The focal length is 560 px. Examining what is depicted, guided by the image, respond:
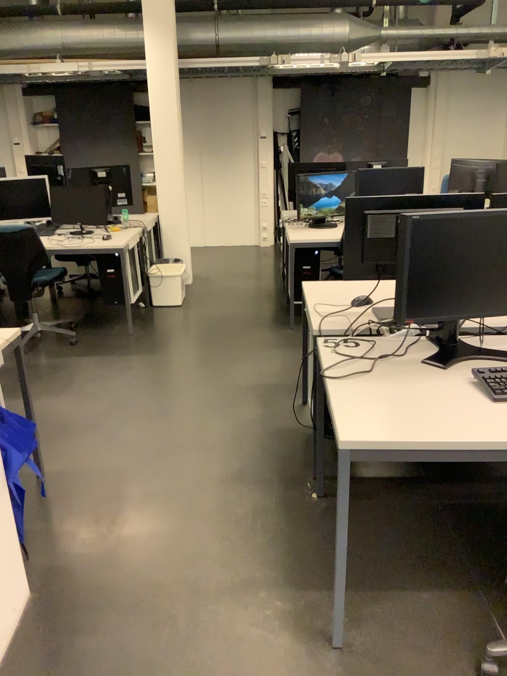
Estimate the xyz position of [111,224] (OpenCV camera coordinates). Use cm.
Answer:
(-117, -88, 467)

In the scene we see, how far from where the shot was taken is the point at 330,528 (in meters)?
2.27

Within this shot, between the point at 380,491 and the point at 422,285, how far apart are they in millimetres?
1008

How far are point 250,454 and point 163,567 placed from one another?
0.84 m

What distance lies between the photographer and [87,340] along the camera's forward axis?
4371mm

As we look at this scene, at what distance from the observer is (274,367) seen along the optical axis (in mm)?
3812

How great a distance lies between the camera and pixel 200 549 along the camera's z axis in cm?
215

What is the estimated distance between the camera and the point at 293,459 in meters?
2.74

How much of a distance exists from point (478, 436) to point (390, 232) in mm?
1109

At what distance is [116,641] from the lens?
177 cm

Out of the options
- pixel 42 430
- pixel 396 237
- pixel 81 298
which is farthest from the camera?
pixel 81 298

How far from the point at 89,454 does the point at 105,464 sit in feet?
0.46

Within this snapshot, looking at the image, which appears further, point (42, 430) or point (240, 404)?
point (240, 404)

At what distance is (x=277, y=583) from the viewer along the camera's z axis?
6.49 feet

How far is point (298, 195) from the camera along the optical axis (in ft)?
15.7

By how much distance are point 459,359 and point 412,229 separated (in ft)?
1.67

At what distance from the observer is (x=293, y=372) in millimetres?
3734

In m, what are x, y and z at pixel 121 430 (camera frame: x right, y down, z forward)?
(-0.71, 0.54, 3.04)

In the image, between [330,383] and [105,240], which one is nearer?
[330,383]

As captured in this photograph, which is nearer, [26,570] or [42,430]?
[26,570]

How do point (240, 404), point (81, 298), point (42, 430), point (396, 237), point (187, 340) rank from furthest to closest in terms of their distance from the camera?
point (81, 298) > point (187, 340) > point (240, 404) > point (42, 430) > point (396, 237)

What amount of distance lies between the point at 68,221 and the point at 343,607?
12.9 ft

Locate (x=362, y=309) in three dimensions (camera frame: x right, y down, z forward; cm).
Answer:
(49, -10, 255)
